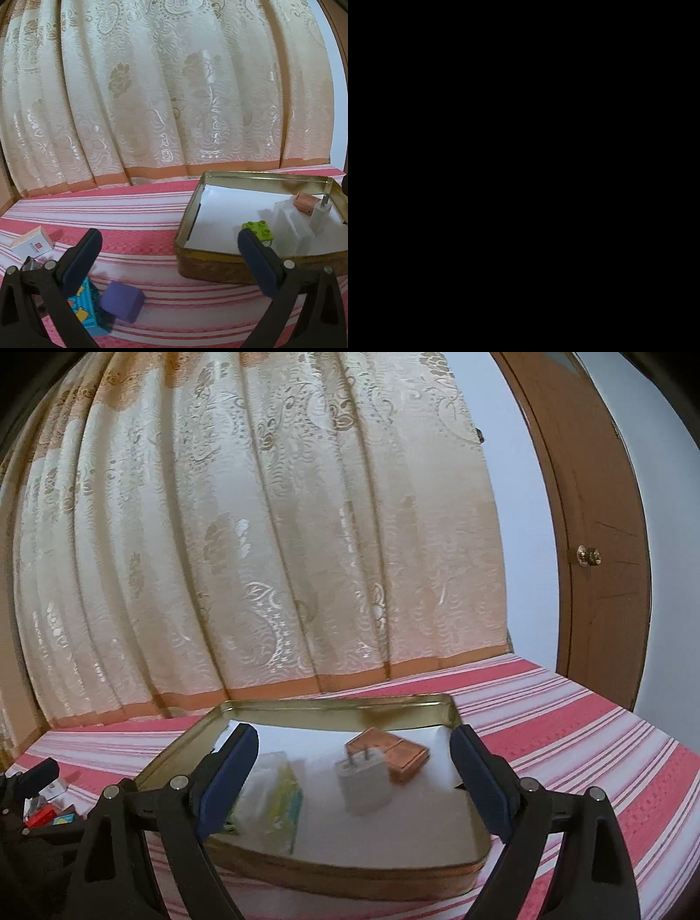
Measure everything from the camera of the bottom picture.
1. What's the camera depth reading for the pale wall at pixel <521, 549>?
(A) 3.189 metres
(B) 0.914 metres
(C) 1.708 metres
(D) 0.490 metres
(D)
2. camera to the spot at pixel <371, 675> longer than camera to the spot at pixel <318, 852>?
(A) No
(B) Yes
(B)
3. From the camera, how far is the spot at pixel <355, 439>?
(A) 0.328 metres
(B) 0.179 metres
(A)
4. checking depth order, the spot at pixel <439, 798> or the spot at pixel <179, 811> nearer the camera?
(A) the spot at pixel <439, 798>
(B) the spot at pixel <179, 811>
(B)
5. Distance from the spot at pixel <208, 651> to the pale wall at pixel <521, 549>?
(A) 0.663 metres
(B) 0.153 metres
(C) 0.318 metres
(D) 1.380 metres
(A)
